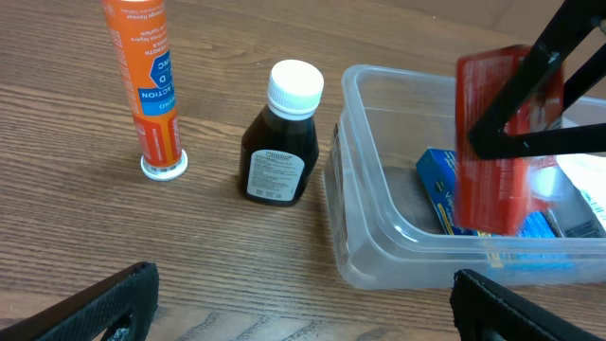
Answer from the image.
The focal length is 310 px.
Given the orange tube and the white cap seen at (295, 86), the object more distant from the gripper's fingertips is the orange tube.
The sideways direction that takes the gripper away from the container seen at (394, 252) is left.
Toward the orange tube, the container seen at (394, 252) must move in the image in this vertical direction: up.
